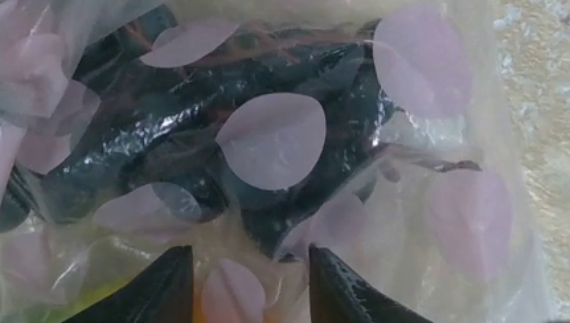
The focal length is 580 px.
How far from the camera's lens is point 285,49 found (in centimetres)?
13.5

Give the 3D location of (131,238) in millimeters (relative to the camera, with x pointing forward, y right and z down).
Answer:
(143, -38, 19)

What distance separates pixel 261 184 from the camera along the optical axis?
0.132m

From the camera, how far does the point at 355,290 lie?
106 millimetres

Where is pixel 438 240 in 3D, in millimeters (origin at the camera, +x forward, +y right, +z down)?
(175, 45, 23)

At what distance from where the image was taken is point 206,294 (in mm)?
145

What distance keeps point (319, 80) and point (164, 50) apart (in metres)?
0.038

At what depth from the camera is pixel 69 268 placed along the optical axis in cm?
14.3

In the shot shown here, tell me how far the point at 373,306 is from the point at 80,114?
0.257ft

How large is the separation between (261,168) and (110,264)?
48 mm

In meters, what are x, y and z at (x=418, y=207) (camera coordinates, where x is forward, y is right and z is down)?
(0.169, 0.038, 0.013)

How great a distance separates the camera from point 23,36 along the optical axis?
12.5 cm

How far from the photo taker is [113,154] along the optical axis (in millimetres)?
131

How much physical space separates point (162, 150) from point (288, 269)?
0.146 ft

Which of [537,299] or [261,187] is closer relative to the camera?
[261,187]

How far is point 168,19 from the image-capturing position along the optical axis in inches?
5.63

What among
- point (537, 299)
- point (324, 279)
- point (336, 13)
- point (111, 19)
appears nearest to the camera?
point (324, 279)

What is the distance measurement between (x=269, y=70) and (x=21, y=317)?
0.084 m

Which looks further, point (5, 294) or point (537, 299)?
point (537, 299)

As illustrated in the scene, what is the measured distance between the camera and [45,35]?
4.94 inches

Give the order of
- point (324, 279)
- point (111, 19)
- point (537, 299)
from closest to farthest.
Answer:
point (324, 279)
point (111, 19)
point (537, 299)

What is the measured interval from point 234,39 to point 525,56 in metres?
0.096

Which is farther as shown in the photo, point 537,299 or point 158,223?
point 537,299
